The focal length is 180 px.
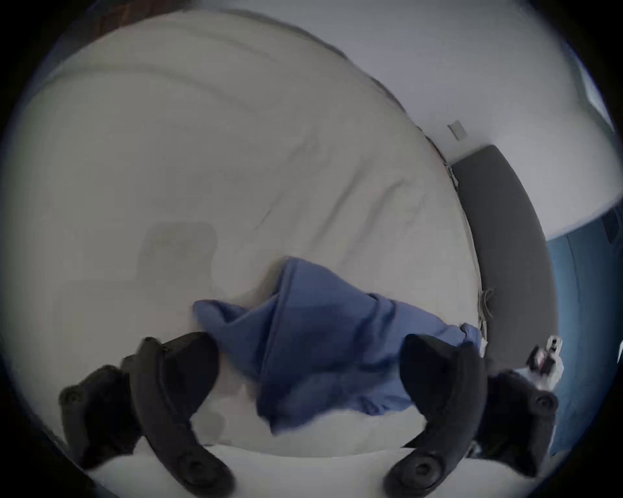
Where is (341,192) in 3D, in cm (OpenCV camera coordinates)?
(3.1, -6.1, 18.7)

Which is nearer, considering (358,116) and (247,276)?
(247,276)

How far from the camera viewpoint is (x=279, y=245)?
13.1 centimetres

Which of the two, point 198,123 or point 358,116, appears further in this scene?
point 358,116

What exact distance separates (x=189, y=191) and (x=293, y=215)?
80 millimetres

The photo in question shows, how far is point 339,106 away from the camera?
0.883 feet

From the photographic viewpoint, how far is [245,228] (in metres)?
0.120

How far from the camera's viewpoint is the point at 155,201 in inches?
3.45

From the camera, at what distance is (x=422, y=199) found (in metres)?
0.353

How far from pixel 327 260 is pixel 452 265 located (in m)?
0.423

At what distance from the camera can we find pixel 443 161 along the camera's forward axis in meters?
1.094

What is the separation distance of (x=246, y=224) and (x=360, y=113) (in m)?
0.364

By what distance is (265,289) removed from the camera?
0.118 meters

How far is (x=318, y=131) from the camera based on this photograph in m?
0.201

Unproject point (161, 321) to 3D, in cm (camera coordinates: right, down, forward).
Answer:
(-8.3, 4.0, 7.5)

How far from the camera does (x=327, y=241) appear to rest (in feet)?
0.515

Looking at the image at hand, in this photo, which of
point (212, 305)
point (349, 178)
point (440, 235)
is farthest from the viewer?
point (440, 235)

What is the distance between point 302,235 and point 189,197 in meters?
0.088

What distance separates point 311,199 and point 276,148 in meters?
0.061

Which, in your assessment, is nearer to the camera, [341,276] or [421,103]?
[341,276]

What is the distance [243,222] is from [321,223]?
0.068 m

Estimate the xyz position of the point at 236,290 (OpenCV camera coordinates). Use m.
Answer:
(-0.047, 0.026, 0.106)

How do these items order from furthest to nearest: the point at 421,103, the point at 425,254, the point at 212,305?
the point at 421,103
the point at 425,254
the point at 212,305
